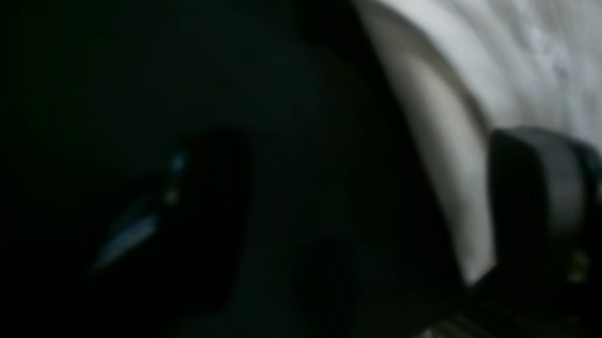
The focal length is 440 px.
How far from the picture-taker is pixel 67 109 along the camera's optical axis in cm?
19.3

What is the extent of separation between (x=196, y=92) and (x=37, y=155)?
0.064 metres

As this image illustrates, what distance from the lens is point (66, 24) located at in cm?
19.3

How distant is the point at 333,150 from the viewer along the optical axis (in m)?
0.209

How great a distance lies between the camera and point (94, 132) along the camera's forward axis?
0.637 ft

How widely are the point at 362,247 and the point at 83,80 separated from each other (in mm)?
138

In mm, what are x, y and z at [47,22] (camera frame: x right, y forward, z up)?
(-96, 192, 57)

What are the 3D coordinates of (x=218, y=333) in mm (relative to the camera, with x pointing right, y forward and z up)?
(-35, 205, -73)

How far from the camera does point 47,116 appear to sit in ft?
0.629

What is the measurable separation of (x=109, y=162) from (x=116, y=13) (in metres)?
0.060

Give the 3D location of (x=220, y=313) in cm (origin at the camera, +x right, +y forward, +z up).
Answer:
(-3.5, 20.4, -6.4)

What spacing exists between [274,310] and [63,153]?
0.355 ft

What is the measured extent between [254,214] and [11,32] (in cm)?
11.5

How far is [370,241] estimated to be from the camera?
21.3cm

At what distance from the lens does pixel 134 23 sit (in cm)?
19.6

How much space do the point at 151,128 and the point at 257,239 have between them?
0.212ft

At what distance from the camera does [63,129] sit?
19.3 centimetres

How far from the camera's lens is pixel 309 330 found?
211 millimetres
